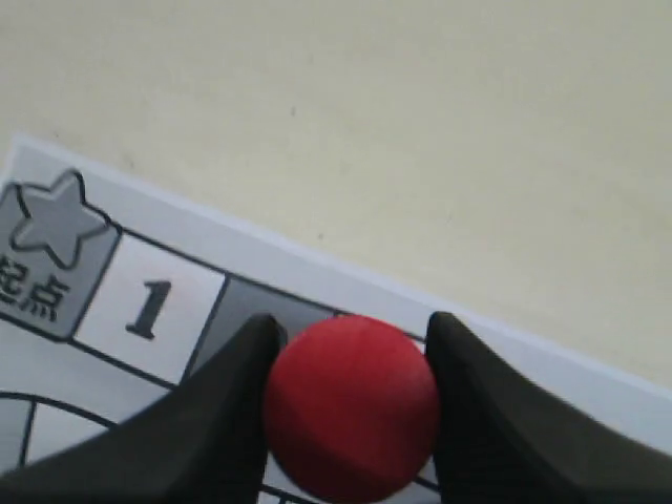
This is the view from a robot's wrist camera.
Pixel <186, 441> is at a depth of 0.066m.
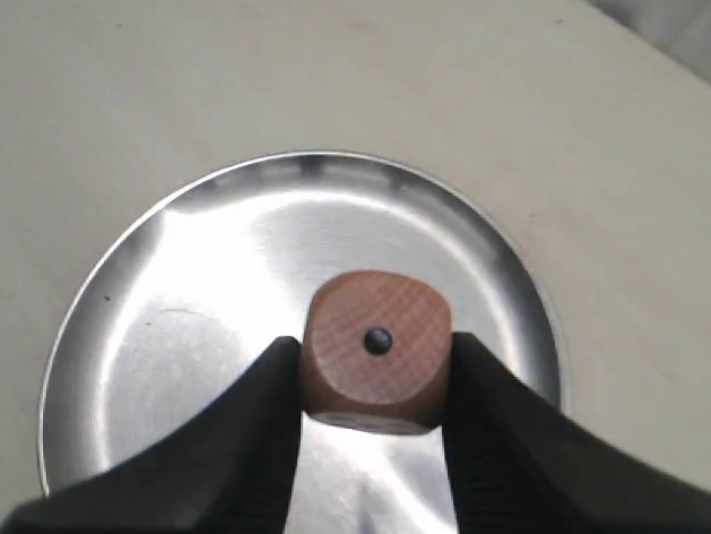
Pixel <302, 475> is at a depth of 0.284m.
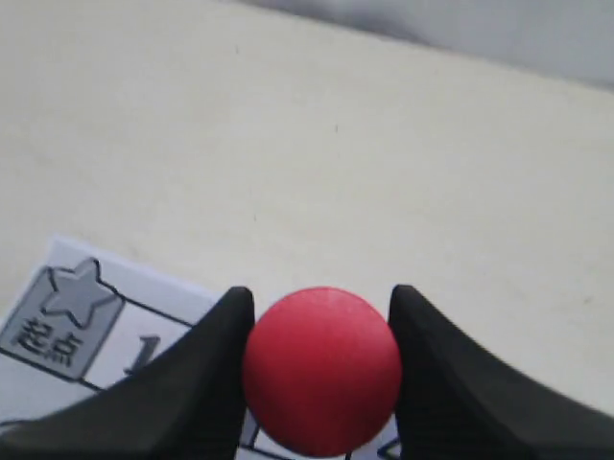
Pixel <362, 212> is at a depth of 0.283m.
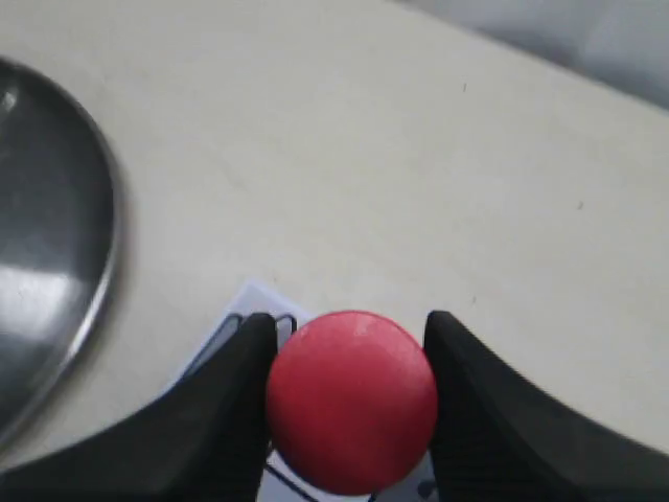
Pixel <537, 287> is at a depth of 0.267m.
